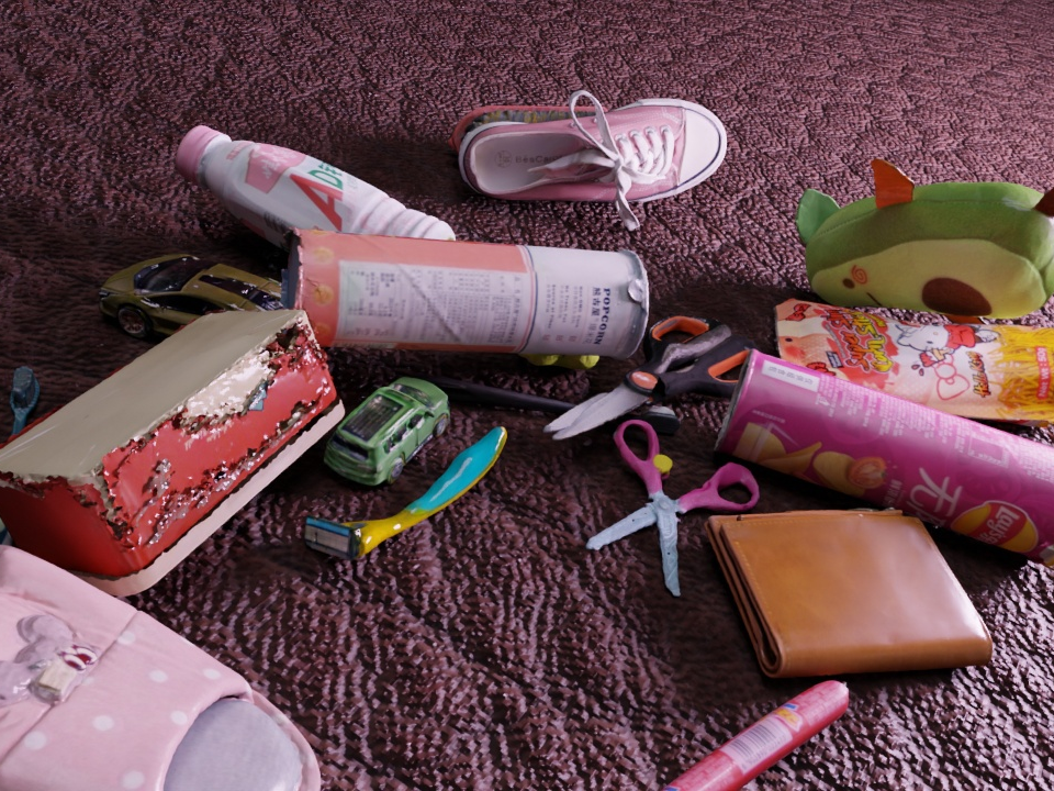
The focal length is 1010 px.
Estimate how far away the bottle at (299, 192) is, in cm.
70.1
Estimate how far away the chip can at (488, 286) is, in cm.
61.2
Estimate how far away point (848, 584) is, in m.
0.537
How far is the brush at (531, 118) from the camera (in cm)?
90.6
